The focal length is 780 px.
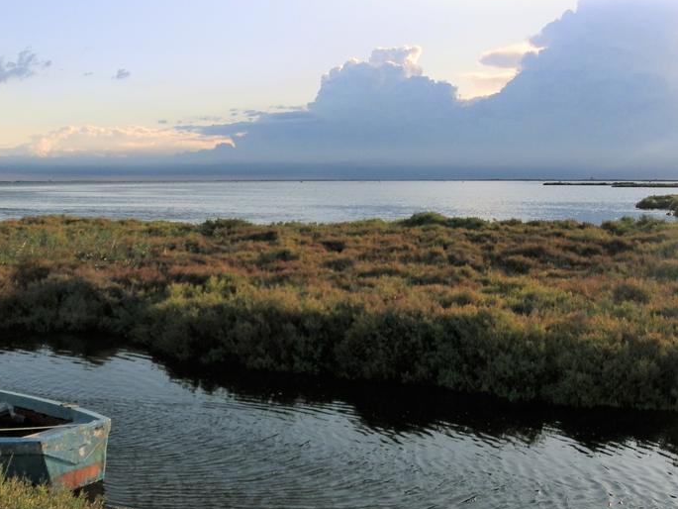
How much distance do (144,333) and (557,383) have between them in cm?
1095

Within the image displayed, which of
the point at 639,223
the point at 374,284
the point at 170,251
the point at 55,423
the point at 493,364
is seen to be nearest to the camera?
the point at 55,423

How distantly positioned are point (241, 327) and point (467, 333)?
5.54 metres

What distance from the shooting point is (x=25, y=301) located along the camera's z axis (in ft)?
78.2

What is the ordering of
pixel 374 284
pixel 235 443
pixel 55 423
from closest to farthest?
pixel 55 423 → pixel 235 443 → pixel 374 284

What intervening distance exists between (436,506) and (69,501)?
18.7 ft

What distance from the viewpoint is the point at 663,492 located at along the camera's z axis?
12039 millimetres

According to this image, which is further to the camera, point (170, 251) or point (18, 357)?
point (170, 251)

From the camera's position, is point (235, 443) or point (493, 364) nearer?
point (235, 443)

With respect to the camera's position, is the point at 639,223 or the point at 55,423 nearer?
the point at 55,423

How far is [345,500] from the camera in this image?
36.4ft

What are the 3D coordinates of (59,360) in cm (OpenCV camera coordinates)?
(-712, 274, 1929)

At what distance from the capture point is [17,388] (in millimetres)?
16699

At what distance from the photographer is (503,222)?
50697 mm

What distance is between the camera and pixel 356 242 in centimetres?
3714

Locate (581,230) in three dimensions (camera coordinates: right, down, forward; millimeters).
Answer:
(12888, -1346, 43649)

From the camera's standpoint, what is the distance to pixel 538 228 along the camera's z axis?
148ft

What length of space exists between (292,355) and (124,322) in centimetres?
624

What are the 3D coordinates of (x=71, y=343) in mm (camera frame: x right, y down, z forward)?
(-7556, 2527, 21399)

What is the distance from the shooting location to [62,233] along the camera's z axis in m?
39.7

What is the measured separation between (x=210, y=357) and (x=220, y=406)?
12.2 ft

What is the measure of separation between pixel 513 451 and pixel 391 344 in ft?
16.7

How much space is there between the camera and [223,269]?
25.6m
